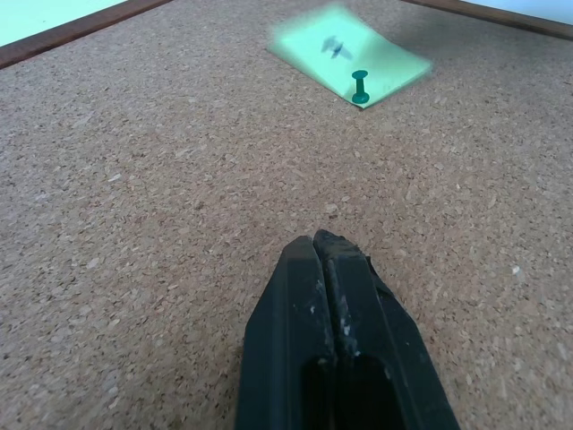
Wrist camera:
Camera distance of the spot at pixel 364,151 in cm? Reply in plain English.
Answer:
The distance between the camera and the spot at pixel 364,151 comes out to 13.9 cm.
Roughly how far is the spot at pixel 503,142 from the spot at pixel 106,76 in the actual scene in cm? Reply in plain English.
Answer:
Going straight from the spot at pixel 503,142 to the spot at pixel 106,76 covers 18.5 cm.
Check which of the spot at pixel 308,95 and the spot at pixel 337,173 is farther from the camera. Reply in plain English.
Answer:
Of the two, the spot at pixel 308,95 and the spot at pixel 337,173, the farther is the spot at pixel 308,95.
